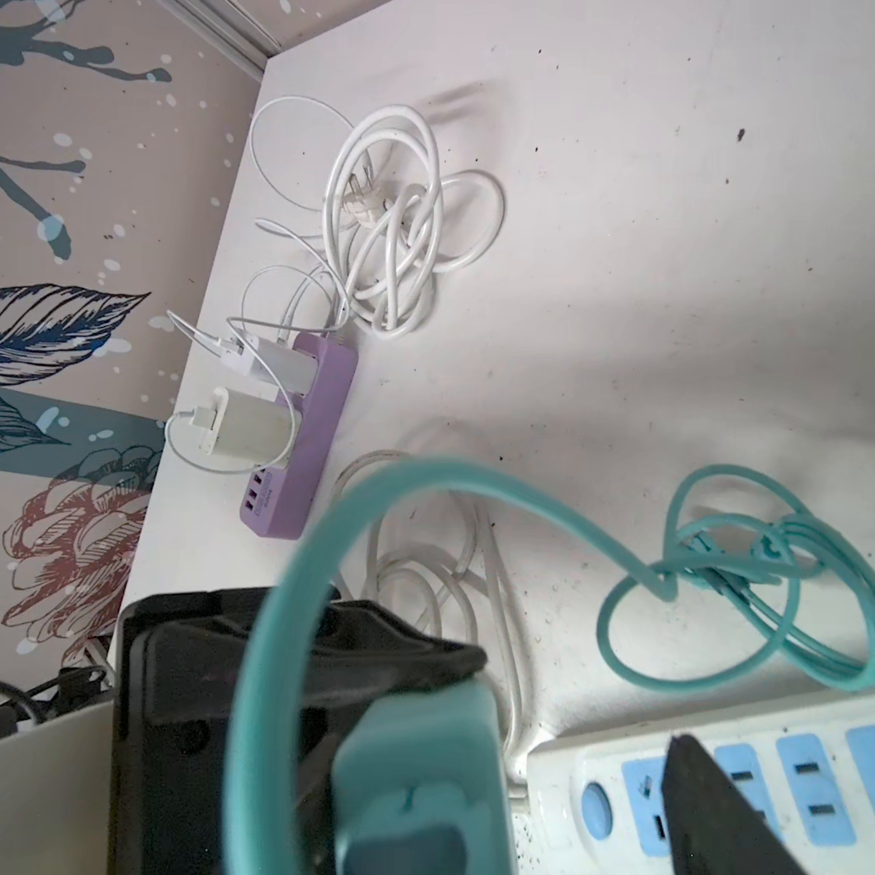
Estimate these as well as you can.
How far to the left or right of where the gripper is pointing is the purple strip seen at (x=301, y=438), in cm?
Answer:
left by 16.1
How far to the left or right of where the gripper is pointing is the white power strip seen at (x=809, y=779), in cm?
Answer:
right by 11.2
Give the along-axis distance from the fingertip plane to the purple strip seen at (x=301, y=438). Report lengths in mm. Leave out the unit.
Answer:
323
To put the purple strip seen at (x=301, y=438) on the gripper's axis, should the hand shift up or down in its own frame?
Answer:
down
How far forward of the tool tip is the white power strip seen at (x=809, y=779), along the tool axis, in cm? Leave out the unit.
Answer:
6.0
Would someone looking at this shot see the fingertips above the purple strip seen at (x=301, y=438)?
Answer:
no
